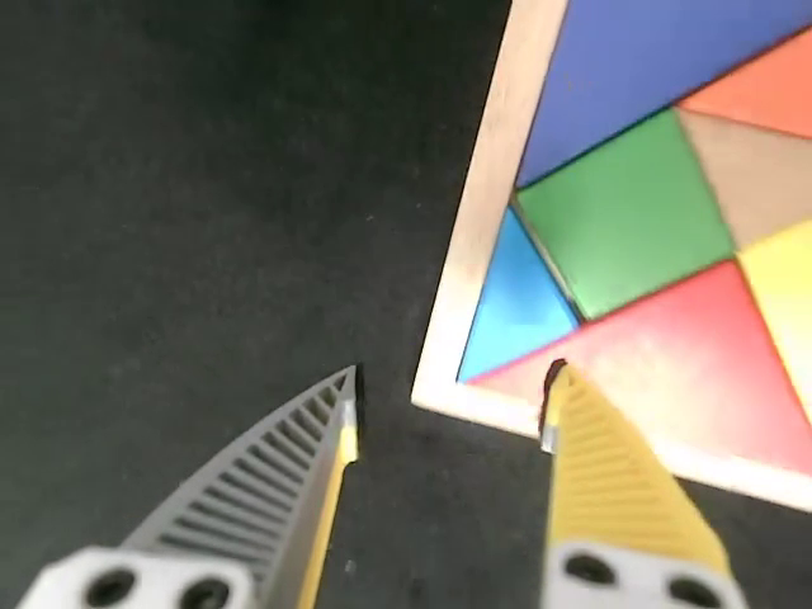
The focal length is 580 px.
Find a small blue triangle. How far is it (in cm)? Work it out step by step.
Position in the image: (525, 314)
Opposite edges: (482, 293), (576, 321)
Span in pixels = sqrt((576 - 482)**2 + (321 - 293)**2) = 98 px
True span ~ 2.3 cm
Depth = focal length * true span / span in pixels = 580 * 2.3 / 98 = 13.6 cm
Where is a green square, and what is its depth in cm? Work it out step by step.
Position in the image: (627, 221)
Opposite edges: (593, 152), (657, 289)
Span in pixels = sqrt((657 - 593)**2 + (289 - 152)**2) = 151 px
True span ~ 3.5 cm
Depth = focal length * true span / span in pixels = 580 * 3.5 / 151 = 13.4 cm
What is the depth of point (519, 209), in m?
0.13
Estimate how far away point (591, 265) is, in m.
0.13
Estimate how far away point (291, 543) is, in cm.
8.2
